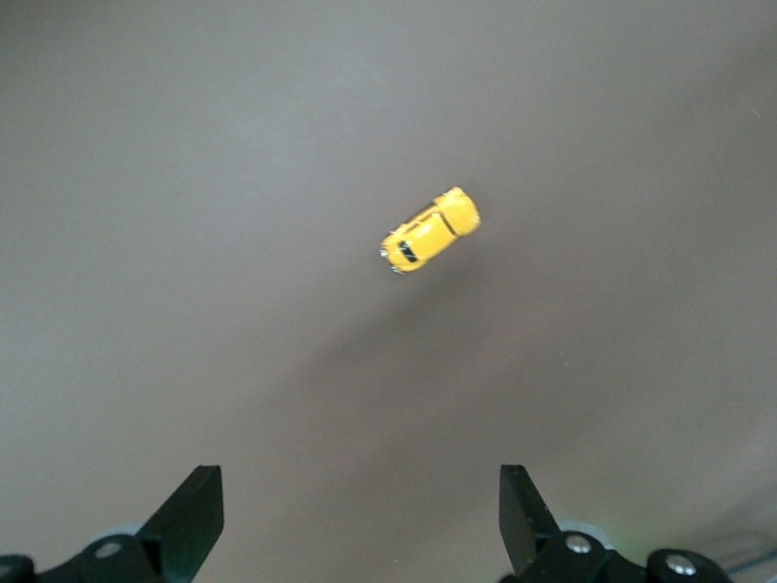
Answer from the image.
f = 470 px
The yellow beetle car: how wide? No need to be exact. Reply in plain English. Close to 46mm.
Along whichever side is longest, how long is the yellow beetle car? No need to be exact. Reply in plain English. close to 107mm
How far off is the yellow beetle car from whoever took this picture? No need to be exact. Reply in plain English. I'd estimate 478mm.
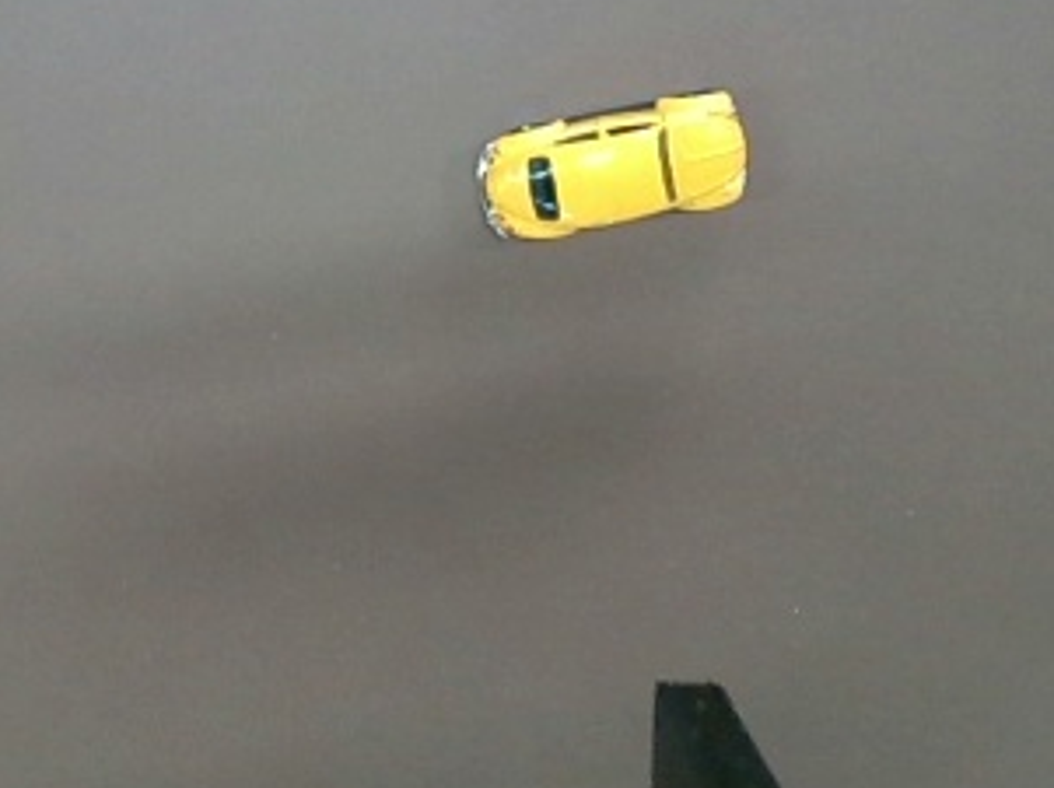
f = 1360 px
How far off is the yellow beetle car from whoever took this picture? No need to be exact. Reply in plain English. I'd estimate 536mm.
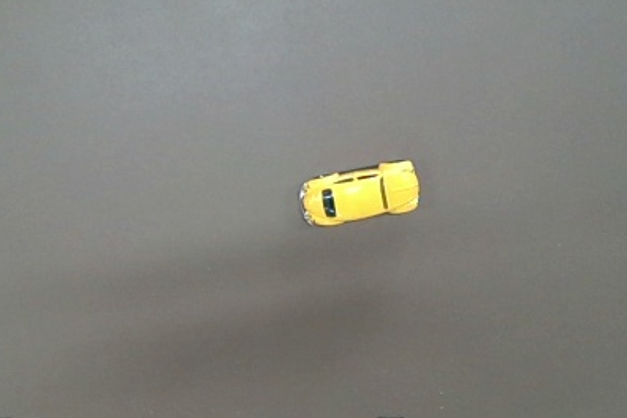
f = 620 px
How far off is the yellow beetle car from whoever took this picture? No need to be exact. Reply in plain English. I'd estimate 548mm.
